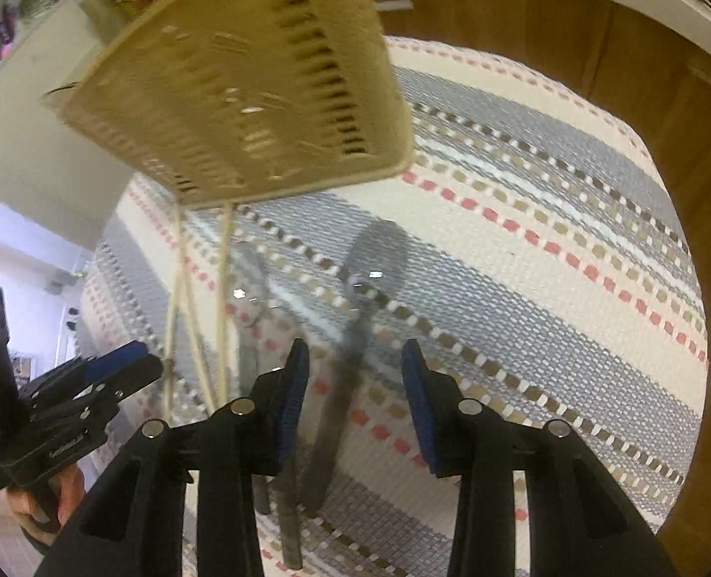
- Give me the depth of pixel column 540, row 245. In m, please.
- 0.139 meters
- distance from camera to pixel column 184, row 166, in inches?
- 6.4 inches
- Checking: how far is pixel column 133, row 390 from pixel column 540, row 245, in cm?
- 25.9 centimeters
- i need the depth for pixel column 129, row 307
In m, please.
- 0.227 meters
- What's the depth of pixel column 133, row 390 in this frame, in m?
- 0.154 meters
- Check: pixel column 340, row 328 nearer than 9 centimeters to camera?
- no
